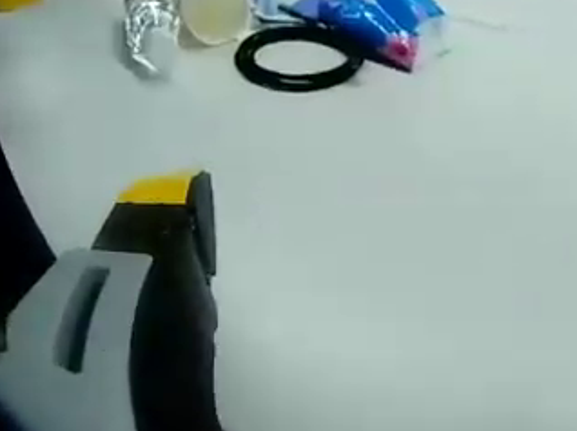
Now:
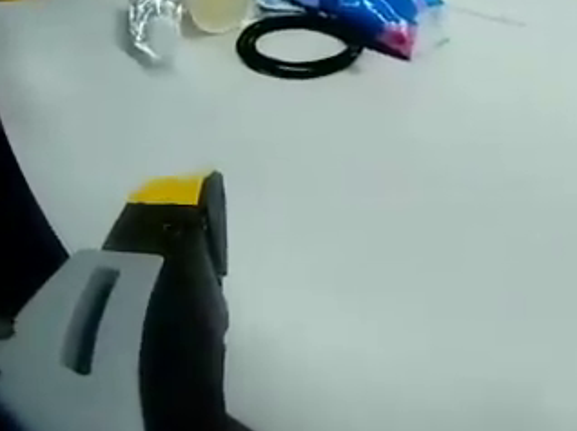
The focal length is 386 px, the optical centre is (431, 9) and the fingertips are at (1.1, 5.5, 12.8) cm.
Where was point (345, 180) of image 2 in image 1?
[348, 193]
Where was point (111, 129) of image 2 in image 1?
[106, 141]
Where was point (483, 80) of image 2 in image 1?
[486, 90]
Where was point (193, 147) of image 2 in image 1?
[188, 154]
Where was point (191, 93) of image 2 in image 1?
[189, 105]
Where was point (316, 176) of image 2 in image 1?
[317, 190]
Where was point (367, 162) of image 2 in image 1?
[370, 175]
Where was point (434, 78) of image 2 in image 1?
[436, 88]
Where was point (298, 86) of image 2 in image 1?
[298, 98]
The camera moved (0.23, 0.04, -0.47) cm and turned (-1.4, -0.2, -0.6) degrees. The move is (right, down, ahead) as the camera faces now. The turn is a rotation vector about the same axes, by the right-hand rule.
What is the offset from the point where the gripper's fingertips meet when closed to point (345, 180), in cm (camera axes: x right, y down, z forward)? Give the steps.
Match in image 1: (348, 193)
Lens distortion: too large to triangulate
Depth by eye ≈ 20.9 cm
Right of the camera ≈ -5.1 cm
Down from the camera ≈ 10.2 cm
From the fingertips = (right, down, depth) - fingertips = (-5.1, 10.2, 20.9) - (1.1, 5.5, 12.8) = (-6.2, 4.7, 8.1) cm
Between the fingers? no
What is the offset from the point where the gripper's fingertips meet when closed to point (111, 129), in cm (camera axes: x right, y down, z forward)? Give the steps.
Match in image 1: (106, 141)
Lens distortion: too large to triangulate
Depth by eye ≈ 18.2 cm
Right of the camera ≈ -21.6 cm
Down from the camera ≈ 8.1 cm
From the fingertips = (right, down, depth) - fingertips = (-21.6, 8.1, 18.2) - (1.1, 5.5, 12.8) = (-22.7, 2.6, 5.4) cm
Between the fingers? no
